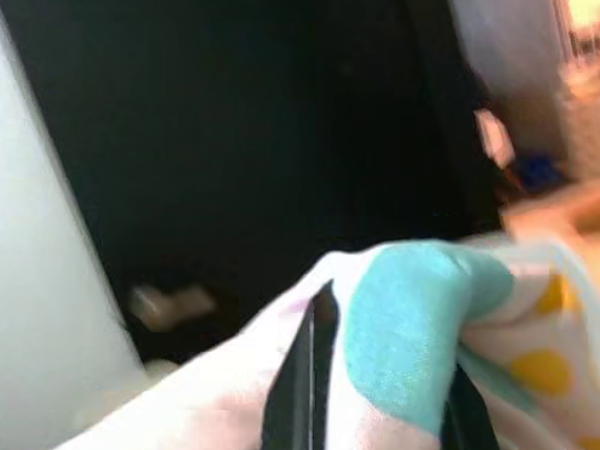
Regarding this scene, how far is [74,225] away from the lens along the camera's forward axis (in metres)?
0.89

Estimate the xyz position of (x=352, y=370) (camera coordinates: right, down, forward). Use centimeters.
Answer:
(0.7, 2.0, 6.7)

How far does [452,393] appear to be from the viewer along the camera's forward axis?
0.07m

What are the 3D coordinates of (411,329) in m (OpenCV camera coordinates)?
(0.015, 0.014, 0.067)

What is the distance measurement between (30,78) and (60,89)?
51 millimetres

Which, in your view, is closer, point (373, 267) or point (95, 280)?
point (373, 267)

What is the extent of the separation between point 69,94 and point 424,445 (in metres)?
0.92

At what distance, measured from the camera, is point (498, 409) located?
3.77 inches

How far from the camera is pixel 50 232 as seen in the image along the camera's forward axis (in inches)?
34.70

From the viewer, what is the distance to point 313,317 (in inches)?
3.02

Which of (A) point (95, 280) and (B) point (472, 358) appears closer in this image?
(B) point (472, 358)

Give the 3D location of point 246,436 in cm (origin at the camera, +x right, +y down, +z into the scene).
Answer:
(-1.0, 3.9, 9.0)

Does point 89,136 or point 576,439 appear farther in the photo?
point 89,136

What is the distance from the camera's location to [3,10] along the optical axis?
833 millimetres

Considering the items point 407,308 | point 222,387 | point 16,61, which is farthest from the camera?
point 16,61

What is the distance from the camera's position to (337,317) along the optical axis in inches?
2.90

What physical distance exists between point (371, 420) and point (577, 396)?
7.8 centimetres

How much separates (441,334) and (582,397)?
0.07 meters

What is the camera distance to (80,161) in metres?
0.87

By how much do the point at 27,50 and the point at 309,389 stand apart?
95.3 centimetres

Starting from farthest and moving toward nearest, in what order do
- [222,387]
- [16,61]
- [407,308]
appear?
1. [16,61]
2. [222,387]
3. [407,308]

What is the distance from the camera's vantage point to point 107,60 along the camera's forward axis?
858mm

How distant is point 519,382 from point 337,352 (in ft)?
0.20
